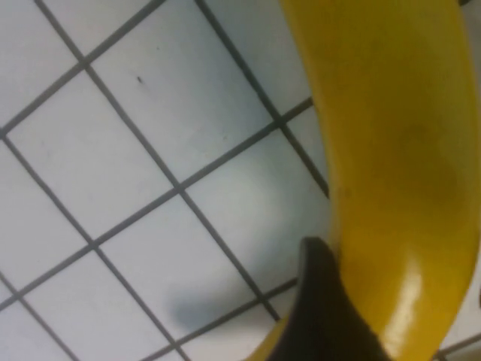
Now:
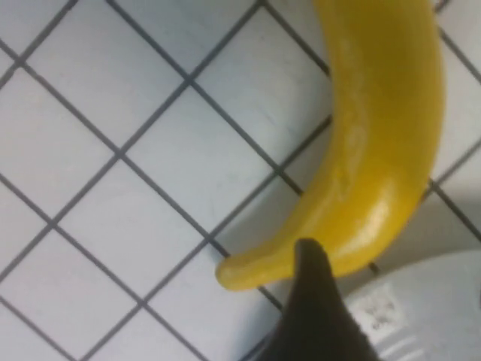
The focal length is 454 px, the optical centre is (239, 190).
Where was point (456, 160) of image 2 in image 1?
out of view
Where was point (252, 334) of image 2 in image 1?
out of view
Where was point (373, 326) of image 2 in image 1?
out of view
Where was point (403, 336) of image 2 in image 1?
out of view
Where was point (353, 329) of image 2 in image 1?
on the gripper
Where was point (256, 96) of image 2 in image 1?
out of view
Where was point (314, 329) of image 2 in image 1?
on the gripper
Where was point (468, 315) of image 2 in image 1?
out of view
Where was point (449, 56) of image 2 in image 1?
out of view
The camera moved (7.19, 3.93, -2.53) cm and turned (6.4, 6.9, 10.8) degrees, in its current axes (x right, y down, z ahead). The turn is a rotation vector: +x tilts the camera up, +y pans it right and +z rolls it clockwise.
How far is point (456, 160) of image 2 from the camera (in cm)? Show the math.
In image 1: out of view, so can't triangulate
Estimated depth ~ 17.9 cm
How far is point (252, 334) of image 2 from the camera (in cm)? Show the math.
In image 1: out of view, so can't triangulate
Estimated depth ~ 19.3 cm
